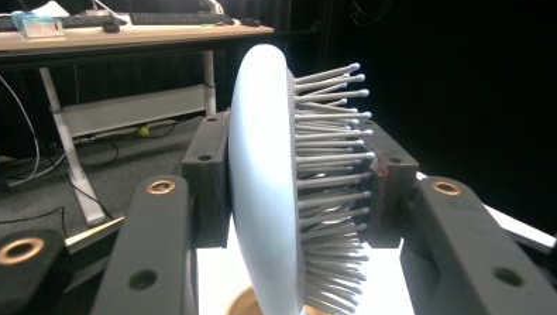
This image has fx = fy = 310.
**between the hairbrush near <265, 195> and point <316, 62> which is further from camera
Options: point <316, 62> | the hairbrush near <265, 195>**
point <316, 62>

**Is distance camera to point <432, 153> smaller than 2 m?
Options: Yes | No**
Yes

**What is the distance between the camera and point <511, 267>?
Options: 0.056 m | 0.197 m | 0.130 m | 0.085 m**
0.056 m

**How far from the hairbrush near <265, 195> is point <241, 189> (m)?**
0.007 m

**Depth check: which is nearer the camera, point <26, 280> or point <416, 197>?
Options: point <26, 280> | point <416, 197>**
point <26, 280>

